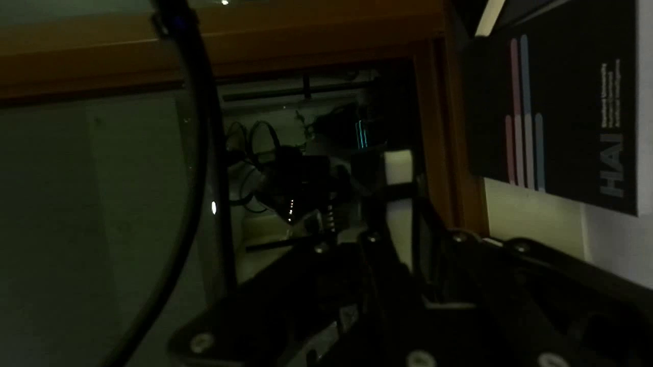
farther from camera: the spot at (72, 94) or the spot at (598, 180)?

The spot at (72, 94) is the farther one.

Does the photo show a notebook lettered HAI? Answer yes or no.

yes

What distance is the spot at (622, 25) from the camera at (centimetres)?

Its depth is about 20.5 centimetres.

